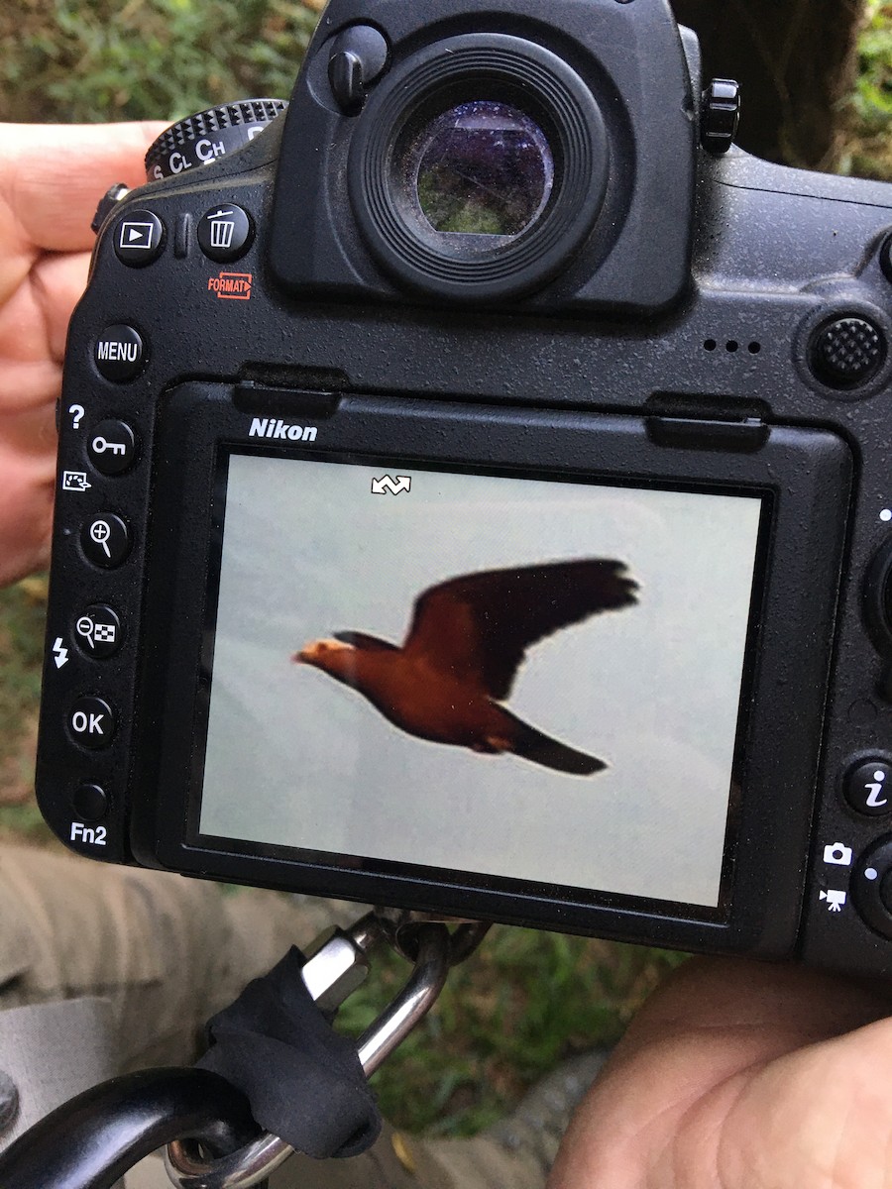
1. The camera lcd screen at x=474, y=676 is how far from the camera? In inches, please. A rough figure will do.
It's about 8 inches away.
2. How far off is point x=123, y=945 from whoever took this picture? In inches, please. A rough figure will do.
The camera is 10 inches from point x=123, y=945.
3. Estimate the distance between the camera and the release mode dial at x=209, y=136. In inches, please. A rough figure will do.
Roughly 8 inches from the viewpoint.
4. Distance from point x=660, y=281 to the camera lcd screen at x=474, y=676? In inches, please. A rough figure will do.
Around 2 inches.
